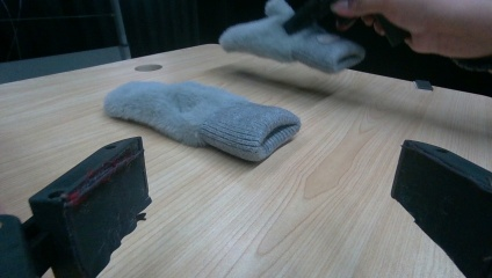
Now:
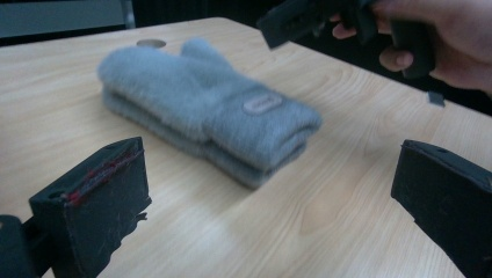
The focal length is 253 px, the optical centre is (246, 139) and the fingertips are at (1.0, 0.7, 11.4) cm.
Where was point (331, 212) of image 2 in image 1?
[332, 179]
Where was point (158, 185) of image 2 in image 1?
[160, 172]
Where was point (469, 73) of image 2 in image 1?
[439, 40]
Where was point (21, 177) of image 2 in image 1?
[28, 176]
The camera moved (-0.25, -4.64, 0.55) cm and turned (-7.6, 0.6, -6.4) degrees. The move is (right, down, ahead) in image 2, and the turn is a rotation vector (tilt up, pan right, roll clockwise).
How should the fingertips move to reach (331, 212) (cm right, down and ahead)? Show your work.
Match in image 1: (332, 179)
Lens distortion: small
Without the rotation = (332, 179) rotated by (7.6, -0.6, 6.4) degrees = (325, 154)
Parallax in y = 154 − 212 = -58 px
Pixels from centre = 154 − 139 = 15 px
Depth = (focal length × move down − pixels from centre × move ahead) ÷ parallax = (253 × (-4.64) − 15 × 0.55) ÷ (-58) = (-1173.92 − 8.25) ÷ (-58) = -1182.17 ÷ (-58) = 20.4 cm
Right of the camera = (x − centre x) × depth ÷ focal length = (331 − 246) × 20.4 ÷ 253 = 6.9 cm
Down from the camera = (y − centre y) × depth ÷ focal length = (212 − 139) × 20.4 ÷ 253 = 5.9 cm
From the fingertips = (right, down, depth) − fingertips = (6.9, 5.9, 20.4) − (1.0, 0.7, 11.4) = (5.9, 5.2, 9.0) cm
Is that point where the fingertips would close? no
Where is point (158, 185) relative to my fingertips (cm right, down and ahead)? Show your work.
Match in image 1: (160, 172)
Lens distortion: small
Without the rotation = (160, 172) rotated by (7.6, -0.6, 6.4) degrees = (156, 128)
Parallax in y = 128 − 185 = -57 px
Pixels from centre = 128 − 139 = -11 px
Depth = (focal length × move down − pixels from centre × move ahead) ÷ parallax = (253 × (-4.64) − (-11) × 0.55) ÷ (-57) = (-1173.92 − (-6.05)) ÷ (-57) = -1167.87 ÷ (-57) = 20.5 cm
Right of the camera = (x − centre x) × depth ÷ focal length = (158 − 246) × 20.5 ÷ 253 = -7.1 cm
Down from the camera = (y − centre y) × depth ÷ focal length = (185 − 139) × 20.5 ÷ 253 = 3.7 cm
From the fingertips = (right, down, depth) − fingertips = (-7.1, 3.7, 20.5) − (1.0, 0.7, 11.4) = (-8.1, 3.0, 9.1) cm
Is that point where the fingertips would close? no
